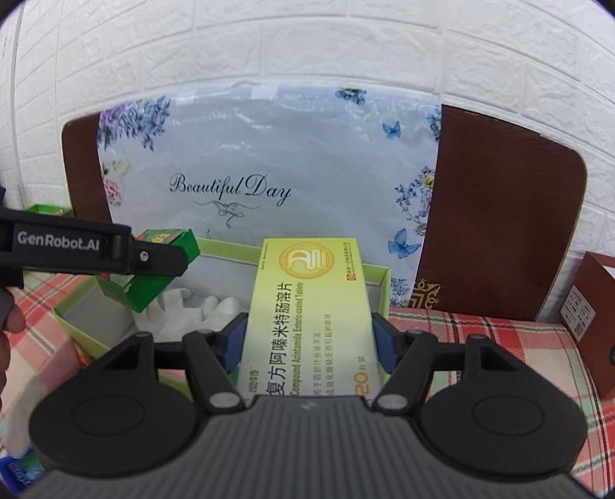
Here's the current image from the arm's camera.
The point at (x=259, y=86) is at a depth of 27.4 cm.
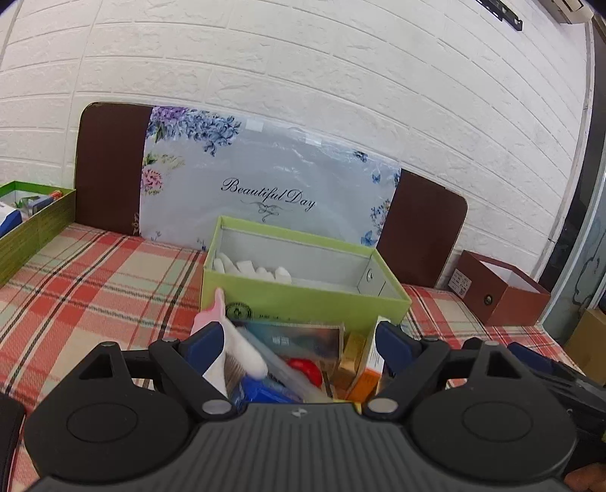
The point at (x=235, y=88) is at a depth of 42.6 cm.
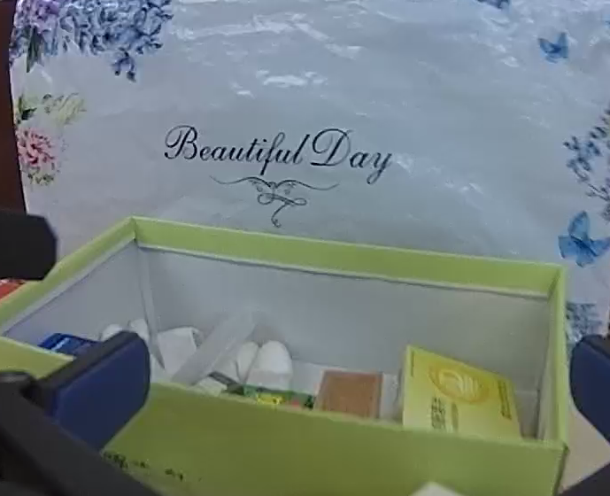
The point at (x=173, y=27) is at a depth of 45.4 cm.
